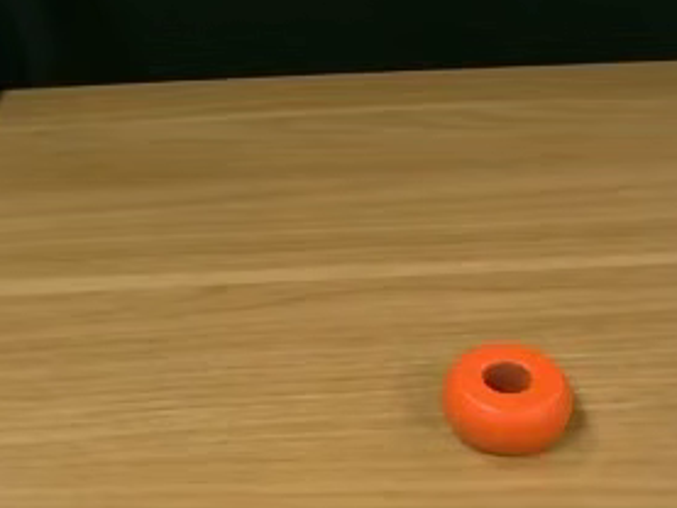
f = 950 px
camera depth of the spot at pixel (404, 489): 311 millimetres.
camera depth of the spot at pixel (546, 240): 441 millimetres.
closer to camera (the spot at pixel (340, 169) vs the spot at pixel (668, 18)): The spot at pixel (340, 169).
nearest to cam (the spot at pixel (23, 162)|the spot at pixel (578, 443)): The spot at pixel (578, 443).
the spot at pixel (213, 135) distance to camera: 543 millimetres.
